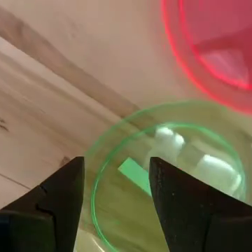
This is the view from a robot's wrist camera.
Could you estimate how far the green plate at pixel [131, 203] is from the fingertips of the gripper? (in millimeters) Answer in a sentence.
The straight-line distance between the gripper tips and the green plate at pixel [131, 203] is 76 mm.
